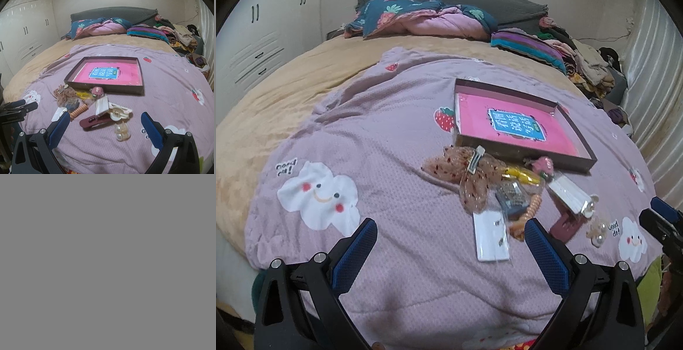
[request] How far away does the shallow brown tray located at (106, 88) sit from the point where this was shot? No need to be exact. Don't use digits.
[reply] thirty centimetres
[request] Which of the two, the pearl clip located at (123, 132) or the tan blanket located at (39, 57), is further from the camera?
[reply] the tan blanket
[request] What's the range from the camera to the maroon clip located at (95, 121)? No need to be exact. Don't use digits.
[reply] twenty-two centimetres
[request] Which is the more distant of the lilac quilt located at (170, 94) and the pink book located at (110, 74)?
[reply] the pink book
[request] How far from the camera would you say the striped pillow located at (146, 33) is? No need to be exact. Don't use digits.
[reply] ninety-four centimetres
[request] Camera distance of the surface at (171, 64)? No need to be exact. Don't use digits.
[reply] forty-two centimetres
